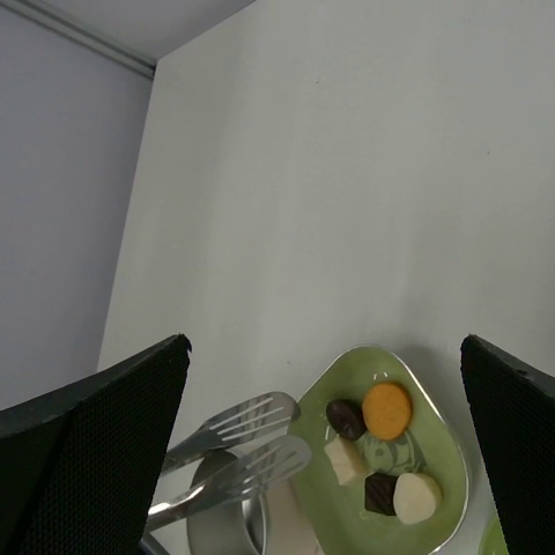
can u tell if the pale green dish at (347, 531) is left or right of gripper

Right.

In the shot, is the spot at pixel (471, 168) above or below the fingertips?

Above.

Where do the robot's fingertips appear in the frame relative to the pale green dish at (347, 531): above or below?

Above.

